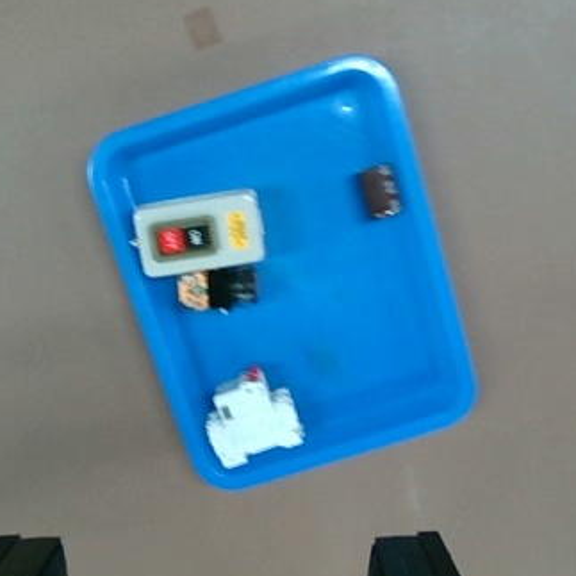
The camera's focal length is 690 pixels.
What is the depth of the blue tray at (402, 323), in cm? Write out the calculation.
Real size ≈ 33.0 cm
Edges: (230, 95), (350, 456)
Size in pixels = sqrt((350 - 230)^2 + (456 - 95)^2) = 380 px
Distance from the camera = focal length * real size / size in pixels = 690 * 33.0 / 380 = 59.9 cm
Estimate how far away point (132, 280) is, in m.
0.59
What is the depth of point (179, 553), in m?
0.68
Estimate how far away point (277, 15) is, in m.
0.57
